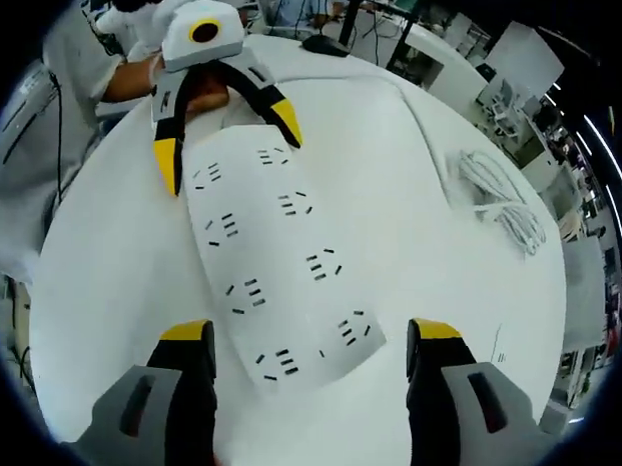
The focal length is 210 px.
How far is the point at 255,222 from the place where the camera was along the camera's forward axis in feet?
0.418

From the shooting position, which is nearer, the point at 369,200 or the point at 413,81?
the point at 369,200

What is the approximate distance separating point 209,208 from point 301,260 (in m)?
0.071

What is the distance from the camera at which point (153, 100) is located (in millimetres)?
125

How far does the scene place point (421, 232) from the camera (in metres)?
0.191

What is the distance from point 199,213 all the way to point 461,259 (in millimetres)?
253

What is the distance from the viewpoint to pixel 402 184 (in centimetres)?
20.8

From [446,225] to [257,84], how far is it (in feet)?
0.802

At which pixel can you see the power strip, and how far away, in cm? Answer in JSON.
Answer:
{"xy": [276, 264], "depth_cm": 12.0}

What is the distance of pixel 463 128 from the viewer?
1.040ft

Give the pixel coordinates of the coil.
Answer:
(502, 204)

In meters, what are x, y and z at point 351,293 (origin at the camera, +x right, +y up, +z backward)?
(0.024, -0.037, -0.124)

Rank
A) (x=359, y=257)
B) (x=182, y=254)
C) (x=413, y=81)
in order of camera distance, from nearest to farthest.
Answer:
1. (x=182, y=254)
2. (x=359, y=257)
3. (x=413, y=81)

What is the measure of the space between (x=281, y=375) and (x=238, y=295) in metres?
0.053

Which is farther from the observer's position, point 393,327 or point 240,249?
point 393,327

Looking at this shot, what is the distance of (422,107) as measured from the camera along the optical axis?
0.298m

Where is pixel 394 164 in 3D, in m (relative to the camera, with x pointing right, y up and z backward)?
(0.093, 0.077, -0.217)

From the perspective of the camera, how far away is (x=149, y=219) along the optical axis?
0.473ft

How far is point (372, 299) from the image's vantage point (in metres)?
0.158
